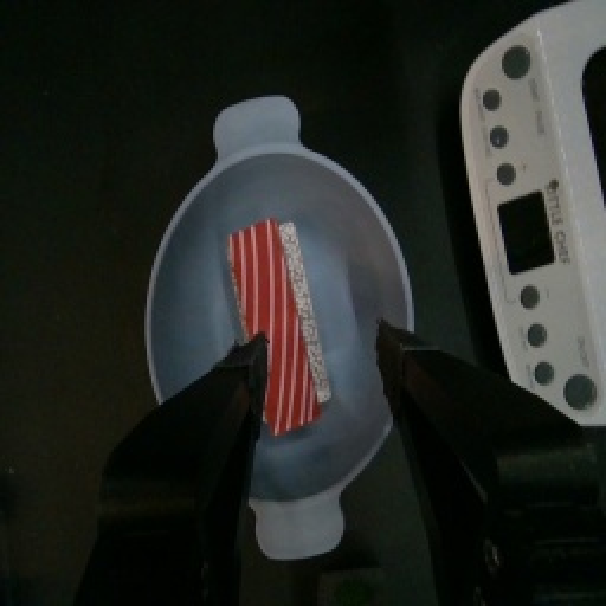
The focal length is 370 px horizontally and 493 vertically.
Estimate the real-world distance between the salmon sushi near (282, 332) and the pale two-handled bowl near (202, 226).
Measured point to point, the salmon sushi near (282, 332) and the pale two-handled bowl near (202, 226) are 5.8 centimetres apart.

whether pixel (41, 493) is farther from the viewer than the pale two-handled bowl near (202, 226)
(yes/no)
yes

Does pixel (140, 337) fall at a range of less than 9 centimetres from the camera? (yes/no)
no

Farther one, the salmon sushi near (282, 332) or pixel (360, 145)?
From the camera's viewpoint, the farther of the salmon sushi near (282, 332) and pixel (360, 145) is pixel (360, 145).

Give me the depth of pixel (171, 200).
Relative to the camera, pixel (171, 200) sits at a depth of 22.7 centimetres.

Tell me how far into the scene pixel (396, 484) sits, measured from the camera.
The distance between the lens and pixel (396, 484) is 21.1 centimetres.

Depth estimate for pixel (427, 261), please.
By my estimate, pixel (427, 261) is 21.7 centimetres from the camera.

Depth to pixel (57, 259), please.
The depth of pixel (57, 259) is 22.7 centimetres.

